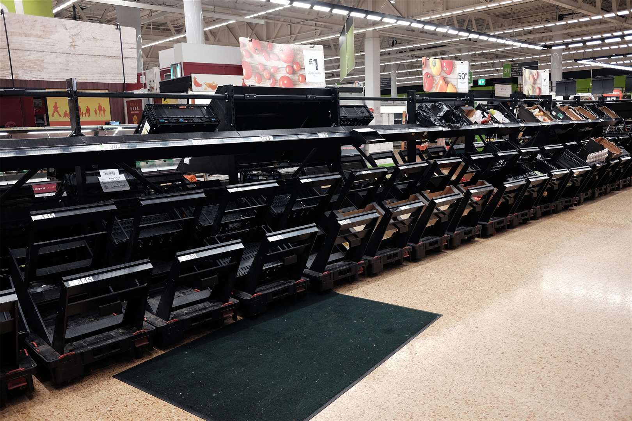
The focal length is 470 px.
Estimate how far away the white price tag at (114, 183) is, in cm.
332.8
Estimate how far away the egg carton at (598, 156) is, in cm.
690.6
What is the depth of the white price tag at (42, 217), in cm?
234.2
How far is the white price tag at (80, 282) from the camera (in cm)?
227.1
